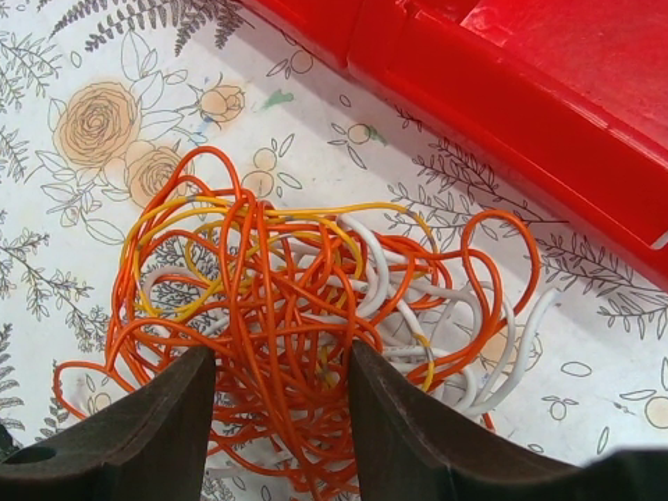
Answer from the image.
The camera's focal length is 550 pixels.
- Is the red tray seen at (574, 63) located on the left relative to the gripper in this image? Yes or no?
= No
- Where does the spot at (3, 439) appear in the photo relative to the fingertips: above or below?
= Below
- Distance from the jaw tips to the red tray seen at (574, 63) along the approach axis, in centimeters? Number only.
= 9.4
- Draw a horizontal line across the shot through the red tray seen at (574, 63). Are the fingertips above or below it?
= Below
